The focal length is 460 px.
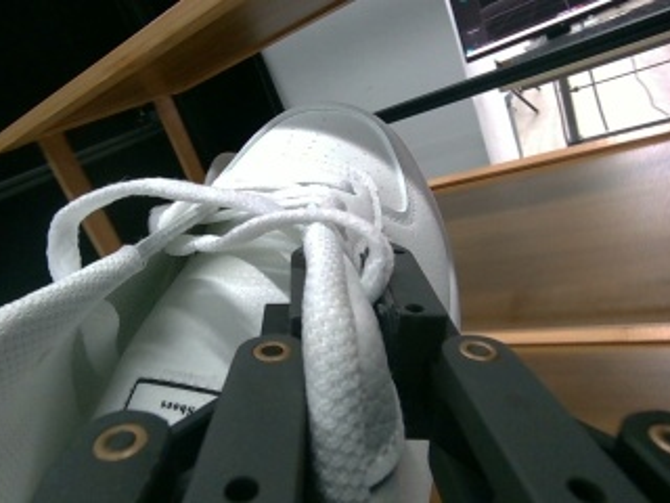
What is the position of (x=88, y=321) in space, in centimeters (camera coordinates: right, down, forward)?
(-5.8, 1.7, 10.4)

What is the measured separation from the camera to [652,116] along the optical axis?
1.714 metres

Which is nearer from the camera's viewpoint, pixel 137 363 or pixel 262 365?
pixel 262 365

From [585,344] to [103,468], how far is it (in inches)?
18.52

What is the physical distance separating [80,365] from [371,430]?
2.94 inches

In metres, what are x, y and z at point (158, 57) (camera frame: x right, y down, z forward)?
(-0.100, -0.109, 0.250)

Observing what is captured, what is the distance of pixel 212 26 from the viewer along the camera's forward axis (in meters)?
0.234

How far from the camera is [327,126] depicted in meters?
0.186

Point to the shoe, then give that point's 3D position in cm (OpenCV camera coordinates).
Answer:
[212, 304], at (-3.5, 1.5, 12.8)

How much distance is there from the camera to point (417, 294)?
86 mm

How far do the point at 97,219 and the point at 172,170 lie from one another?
1.222 meters

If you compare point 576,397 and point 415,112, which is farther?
point 415,112

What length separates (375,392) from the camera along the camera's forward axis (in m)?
0.070

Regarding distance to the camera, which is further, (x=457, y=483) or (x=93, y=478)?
(x=457, y=483)

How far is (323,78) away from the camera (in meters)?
1.783

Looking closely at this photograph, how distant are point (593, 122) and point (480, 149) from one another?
40.7 centimetres

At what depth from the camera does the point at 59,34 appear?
124.6cm

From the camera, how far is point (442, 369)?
2.87 inches
